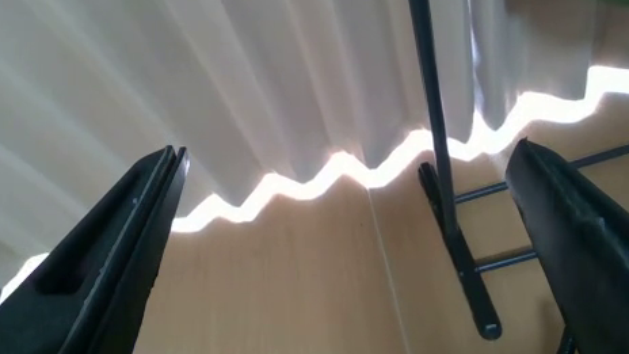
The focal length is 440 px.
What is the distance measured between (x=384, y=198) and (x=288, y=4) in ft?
1.610

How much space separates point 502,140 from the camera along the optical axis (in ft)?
3.374

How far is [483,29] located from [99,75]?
0.720m

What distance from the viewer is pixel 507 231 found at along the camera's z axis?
90.6 cm

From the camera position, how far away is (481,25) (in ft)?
2.660

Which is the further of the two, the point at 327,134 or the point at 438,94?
the point at 327,134

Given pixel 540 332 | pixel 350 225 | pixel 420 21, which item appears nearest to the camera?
pixel 420 21

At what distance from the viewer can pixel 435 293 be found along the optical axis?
879 millimetres

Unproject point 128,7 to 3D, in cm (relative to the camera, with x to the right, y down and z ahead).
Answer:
(-31.6, -28.5, 73.7)

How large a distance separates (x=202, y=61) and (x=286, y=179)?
0.384 m

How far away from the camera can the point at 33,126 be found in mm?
900

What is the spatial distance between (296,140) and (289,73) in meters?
0.174

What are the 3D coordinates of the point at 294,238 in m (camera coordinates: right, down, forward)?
(-0.052, 0.147, 1.071)

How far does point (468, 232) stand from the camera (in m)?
0.934

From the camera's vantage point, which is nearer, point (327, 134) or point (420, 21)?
point (420, 21)

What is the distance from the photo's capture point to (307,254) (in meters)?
1.032

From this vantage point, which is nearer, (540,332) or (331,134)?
(540,332)

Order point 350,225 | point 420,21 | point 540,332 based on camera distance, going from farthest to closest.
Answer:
point 350,225 → point 540,332 → point 420,21

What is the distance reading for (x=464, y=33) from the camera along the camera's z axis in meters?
0.817

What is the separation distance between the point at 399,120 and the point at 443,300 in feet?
1.352

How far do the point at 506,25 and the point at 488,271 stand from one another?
0.470 meters

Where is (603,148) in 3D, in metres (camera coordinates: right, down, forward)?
(0.617, -0.061, 0.945)

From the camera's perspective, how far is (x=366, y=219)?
103.4cm
